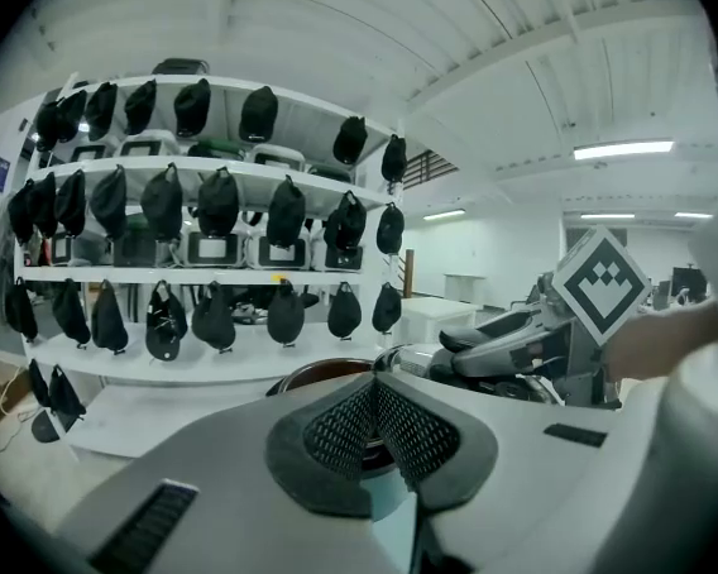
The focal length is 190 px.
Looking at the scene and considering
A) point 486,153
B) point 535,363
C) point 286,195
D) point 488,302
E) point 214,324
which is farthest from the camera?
point 488,302

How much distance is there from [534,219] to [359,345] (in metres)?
4.143

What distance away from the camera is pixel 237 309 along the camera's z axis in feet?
6.592

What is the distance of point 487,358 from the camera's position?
0.489ft

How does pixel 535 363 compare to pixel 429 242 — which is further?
pixel 429 242

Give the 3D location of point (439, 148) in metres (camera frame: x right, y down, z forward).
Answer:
(0.975, -1.715, 1.921)

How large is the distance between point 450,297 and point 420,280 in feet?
3.499

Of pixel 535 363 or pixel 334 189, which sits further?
pixel 334 189

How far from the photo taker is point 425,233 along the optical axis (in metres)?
4.834

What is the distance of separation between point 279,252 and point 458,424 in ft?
3.178

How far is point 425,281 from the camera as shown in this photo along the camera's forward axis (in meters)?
4.868

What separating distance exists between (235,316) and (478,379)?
2.426 m

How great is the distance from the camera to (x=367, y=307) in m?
1.363

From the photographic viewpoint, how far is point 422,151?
11.547ft

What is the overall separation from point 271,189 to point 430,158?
4.158 m

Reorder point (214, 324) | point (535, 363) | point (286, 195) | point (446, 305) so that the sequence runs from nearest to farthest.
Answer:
point (535, 363), point (214, 324), point (286, 195), point (446, 305)

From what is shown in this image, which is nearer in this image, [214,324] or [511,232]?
[214,324]

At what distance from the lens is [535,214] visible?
274.5 centimetres

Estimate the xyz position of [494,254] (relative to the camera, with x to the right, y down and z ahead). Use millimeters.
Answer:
(2865, -667, 3464)

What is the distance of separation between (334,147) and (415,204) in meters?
4.377

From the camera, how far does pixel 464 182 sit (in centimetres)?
312.3

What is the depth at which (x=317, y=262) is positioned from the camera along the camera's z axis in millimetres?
1031

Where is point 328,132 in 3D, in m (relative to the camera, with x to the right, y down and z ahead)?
(-0.193, -0.901, 0.925)
